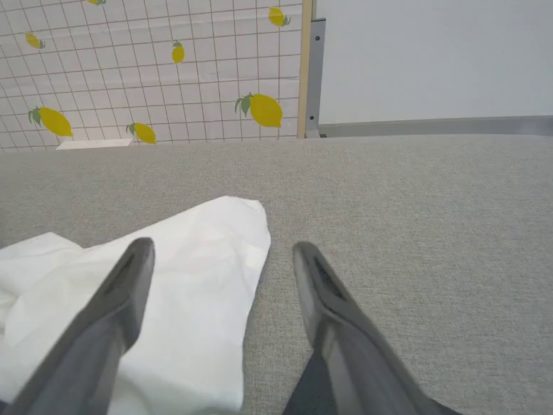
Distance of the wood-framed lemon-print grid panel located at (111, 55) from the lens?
80.3 cm
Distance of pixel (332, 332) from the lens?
8.1 cm
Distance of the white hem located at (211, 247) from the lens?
21.6 cm
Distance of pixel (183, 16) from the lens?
76.7 cm
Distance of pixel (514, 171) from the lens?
36.4 cm
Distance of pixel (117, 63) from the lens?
81.4 cm
